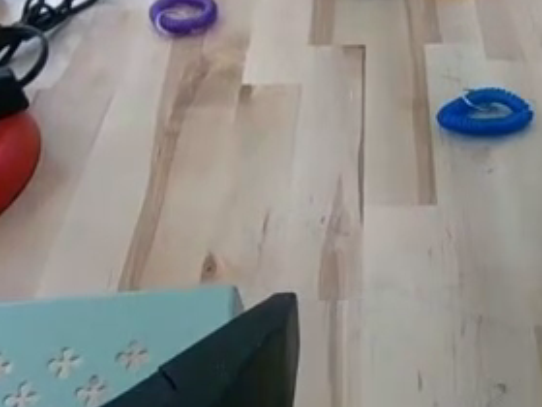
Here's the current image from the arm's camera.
Query: what depth is the point at [465, 243] at
Give it in centimetres. Round it. Number only.
Result: 34
Query: distance the point at [287, 227] and the point at [273, 171]
Give it in centimetres. Round it. Number only.
Result: 5
Query: Range to the point at [390, 404]? Give it in centimetres. Round it. Number only.
Result: 29
Query: Which object has the greater depth, the point at [289, 210] or the point at [448, 355]?
Result: point at [289, 210]
Query: So how far away from us is the point at [287, 227] in this picture? Give it in centimetres. Round it. Number only.
Result: 36
Query: Camera distance of the point at [531, 101]? Give it in centimetres. Round it. Number only.
Result: 40
Query: Report the depth value at the point at [273, 171]. Give it in centimetres. Round it. Number only.
Result: 39
Query: Any idea how far the point at [531, 101] is from the point at [390, 404]? Give it in centimetres. Round it. Number only.
Result: 23
